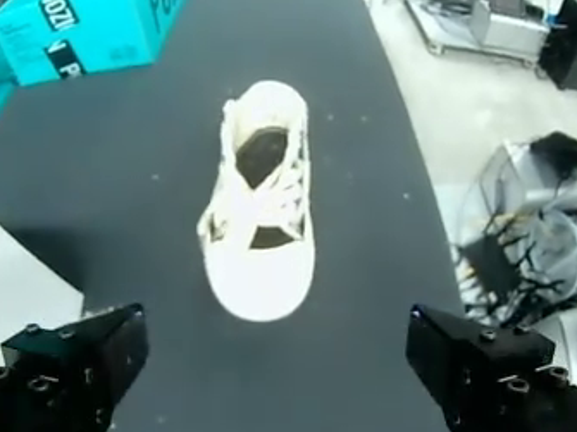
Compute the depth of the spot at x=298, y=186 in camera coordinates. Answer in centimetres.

Approx. 30.0 cm

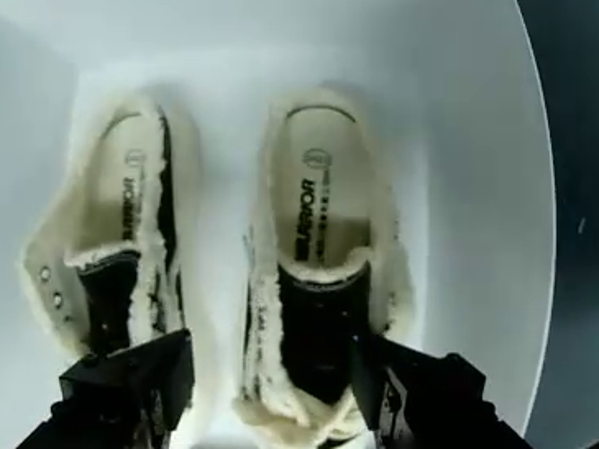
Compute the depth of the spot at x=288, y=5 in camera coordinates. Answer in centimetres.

Approx. 18.5 cm

